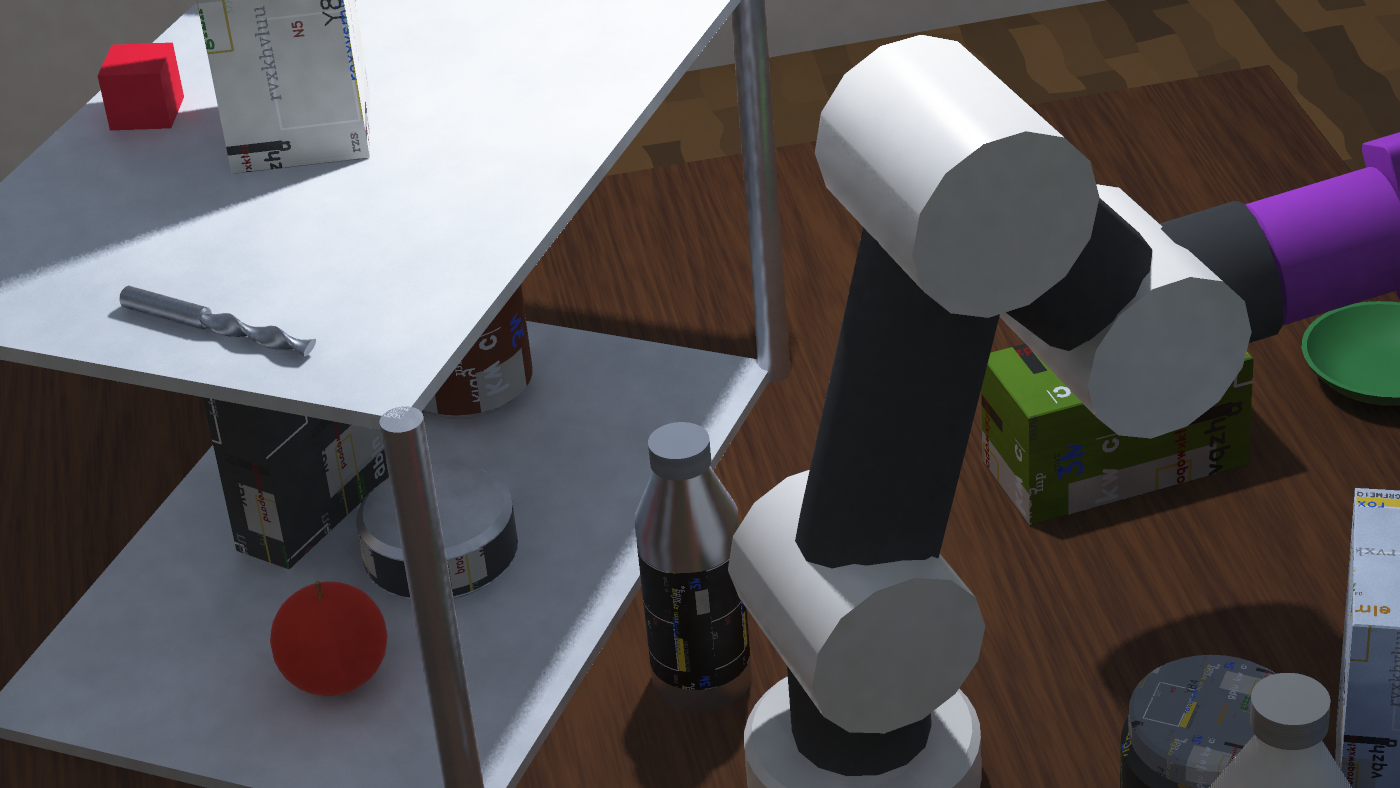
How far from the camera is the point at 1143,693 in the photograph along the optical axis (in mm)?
1231

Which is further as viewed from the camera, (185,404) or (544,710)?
(185,404)

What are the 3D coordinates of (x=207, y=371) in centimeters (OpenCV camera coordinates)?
(-21.9, -1.0, 124.7)

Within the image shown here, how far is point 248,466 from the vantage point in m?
1.50

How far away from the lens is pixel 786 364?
1654mm

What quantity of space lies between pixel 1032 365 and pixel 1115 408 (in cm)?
21.5

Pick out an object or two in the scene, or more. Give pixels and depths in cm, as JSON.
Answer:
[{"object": "can", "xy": [464, 525], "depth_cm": 149.8}]

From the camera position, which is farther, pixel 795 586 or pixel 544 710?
pixel 544 710

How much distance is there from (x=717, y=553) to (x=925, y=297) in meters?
0.23

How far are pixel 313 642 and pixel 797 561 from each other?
27.8 centimetres

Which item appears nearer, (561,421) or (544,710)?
(544,710)

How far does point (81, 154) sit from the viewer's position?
1413 millimetres

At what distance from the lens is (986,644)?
1453mm

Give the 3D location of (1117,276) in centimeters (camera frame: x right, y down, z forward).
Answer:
(18.9, -5.3, 126.6)

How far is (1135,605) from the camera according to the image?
1.47m

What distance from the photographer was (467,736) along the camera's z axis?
130.5 centimetres

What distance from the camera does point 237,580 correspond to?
1.53 m

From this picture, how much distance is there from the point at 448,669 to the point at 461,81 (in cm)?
33.2
